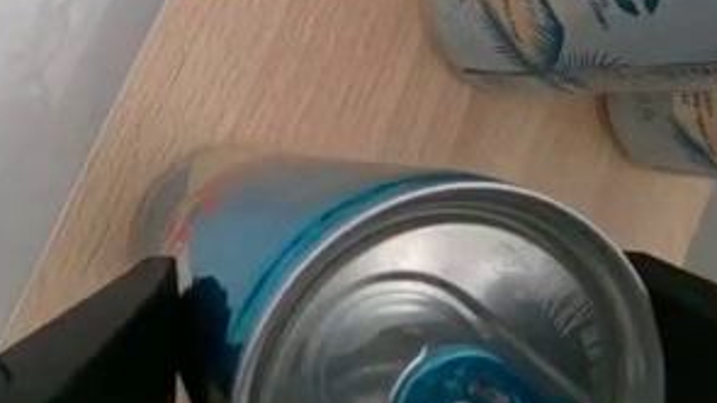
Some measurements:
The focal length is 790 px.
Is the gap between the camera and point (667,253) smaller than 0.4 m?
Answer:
Yep
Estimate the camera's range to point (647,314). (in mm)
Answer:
95 mm
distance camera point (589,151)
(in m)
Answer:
0.263 m
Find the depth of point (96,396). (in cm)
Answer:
7.2 cm
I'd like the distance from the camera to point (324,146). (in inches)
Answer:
8.8 in
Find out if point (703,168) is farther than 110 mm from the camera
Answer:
Yep
